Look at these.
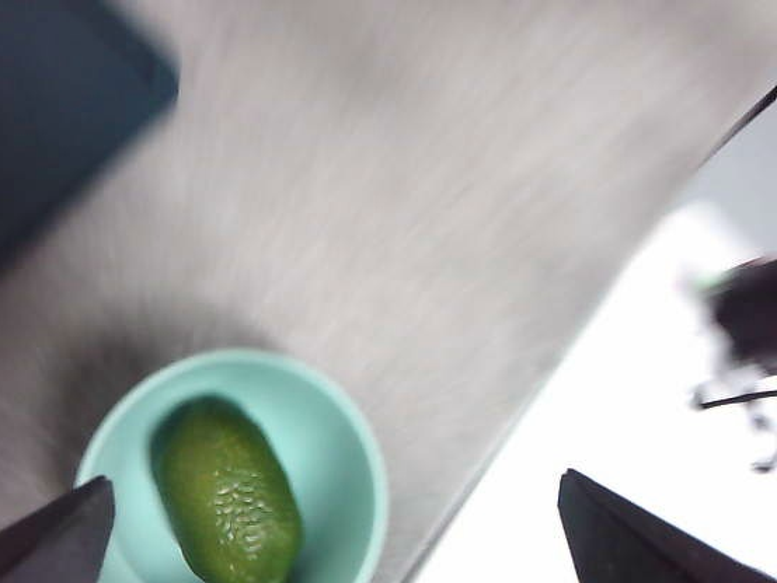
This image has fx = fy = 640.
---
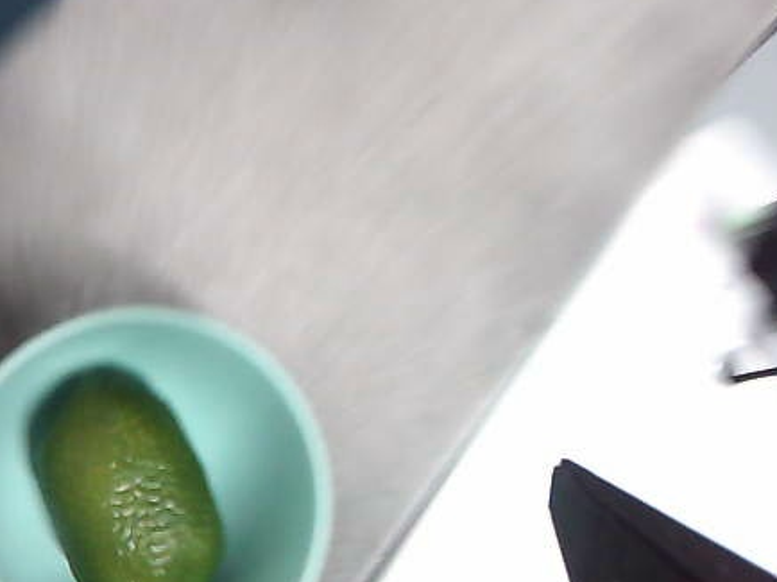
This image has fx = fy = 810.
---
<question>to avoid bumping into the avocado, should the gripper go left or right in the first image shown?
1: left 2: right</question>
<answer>2: right</answer>
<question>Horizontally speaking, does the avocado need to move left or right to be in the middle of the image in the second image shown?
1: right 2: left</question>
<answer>1: right</answer>
